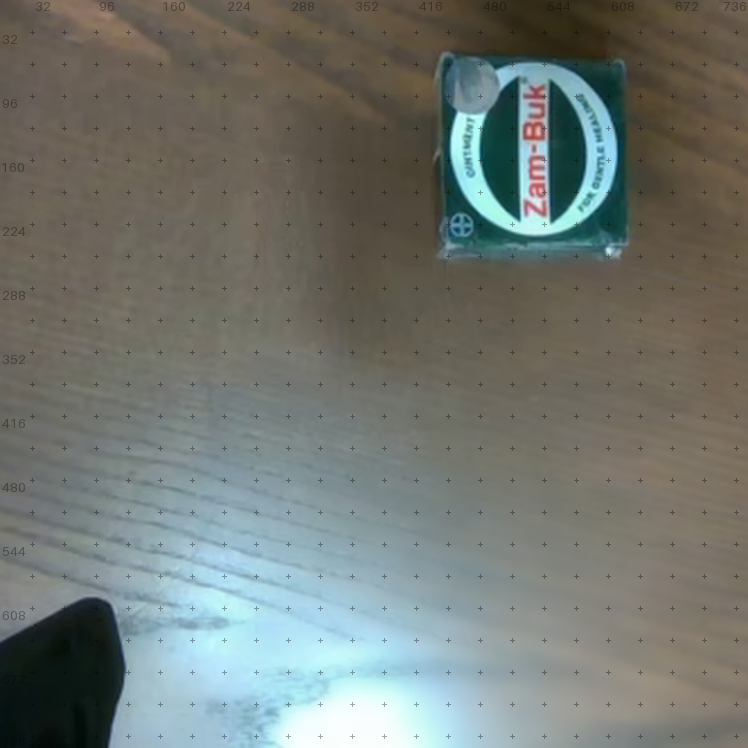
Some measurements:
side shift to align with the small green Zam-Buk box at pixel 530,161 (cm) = 1.9 right
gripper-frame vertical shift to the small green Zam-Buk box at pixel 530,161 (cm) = 3.3 up
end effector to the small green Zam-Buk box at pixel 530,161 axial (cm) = 17.6
